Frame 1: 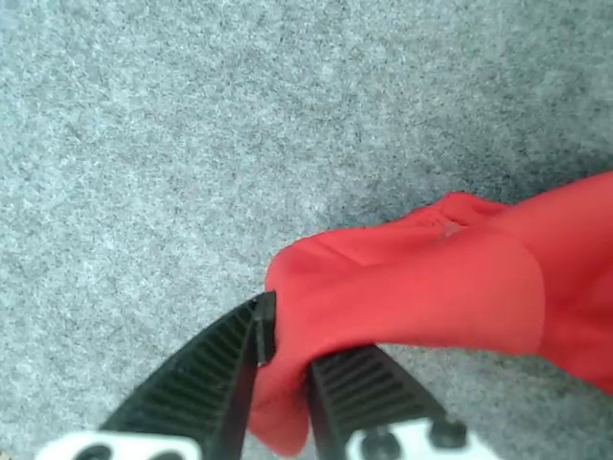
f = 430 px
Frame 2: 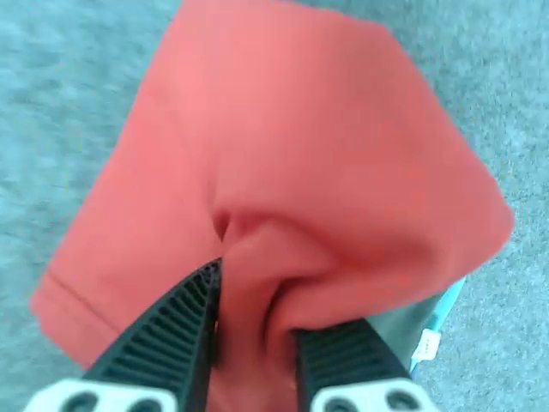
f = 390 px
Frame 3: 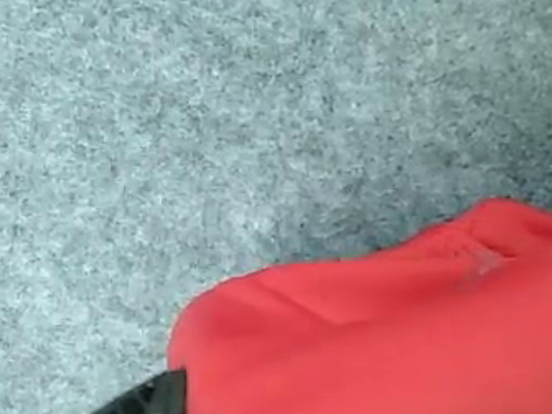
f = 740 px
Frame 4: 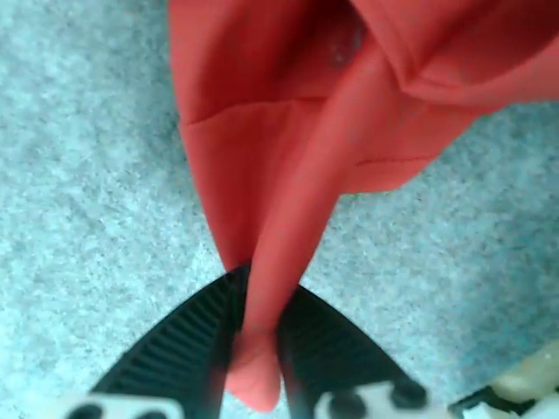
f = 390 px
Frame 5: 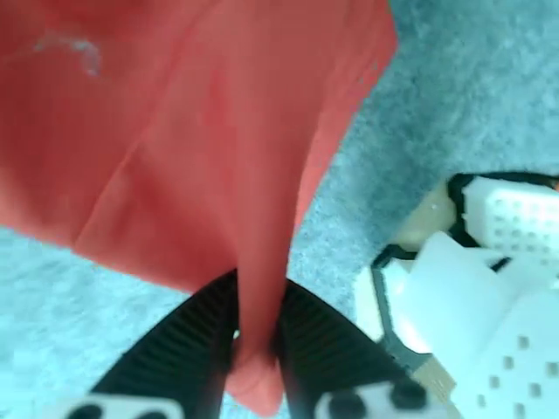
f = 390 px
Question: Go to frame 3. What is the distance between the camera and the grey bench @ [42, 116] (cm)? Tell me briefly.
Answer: Maybe 19.1 centimeters.

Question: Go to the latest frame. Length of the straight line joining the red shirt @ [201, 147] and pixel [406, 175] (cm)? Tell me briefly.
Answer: About 9.6 centimeters.

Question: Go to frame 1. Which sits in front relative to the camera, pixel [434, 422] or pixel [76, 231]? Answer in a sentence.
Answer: I'd say pixel [434, 422].

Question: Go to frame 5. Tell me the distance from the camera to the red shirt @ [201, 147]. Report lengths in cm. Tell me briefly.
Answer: About 14.2 centimeters.

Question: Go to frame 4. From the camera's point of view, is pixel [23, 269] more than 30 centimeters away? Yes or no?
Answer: no

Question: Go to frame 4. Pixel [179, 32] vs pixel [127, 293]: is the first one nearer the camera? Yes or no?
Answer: yes

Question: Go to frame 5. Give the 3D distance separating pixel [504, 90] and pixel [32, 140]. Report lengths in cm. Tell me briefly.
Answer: Looks like 18.9 centimeters.

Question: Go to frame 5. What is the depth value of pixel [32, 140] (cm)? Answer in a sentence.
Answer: Its depth is about 12.7 centimeters.

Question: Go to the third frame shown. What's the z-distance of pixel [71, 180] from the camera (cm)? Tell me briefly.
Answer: 19.2 centimeters from the camera.

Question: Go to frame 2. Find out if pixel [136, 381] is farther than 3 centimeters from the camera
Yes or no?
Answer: yes

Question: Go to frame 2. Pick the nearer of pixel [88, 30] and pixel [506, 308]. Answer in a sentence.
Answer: It's pixel [88, 30].

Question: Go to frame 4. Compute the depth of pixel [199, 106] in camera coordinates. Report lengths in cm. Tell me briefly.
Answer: Looks like 10.7 centimeters.

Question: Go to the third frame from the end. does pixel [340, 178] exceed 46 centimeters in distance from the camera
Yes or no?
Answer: no

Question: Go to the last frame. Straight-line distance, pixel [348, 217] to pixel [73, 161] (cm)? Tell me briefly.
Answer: Just about 11.5 centimeters.

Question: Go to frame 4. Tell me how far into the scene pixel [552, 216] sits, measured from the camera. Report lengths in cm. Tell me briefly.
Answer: About 13.6 centimeters from the camera.

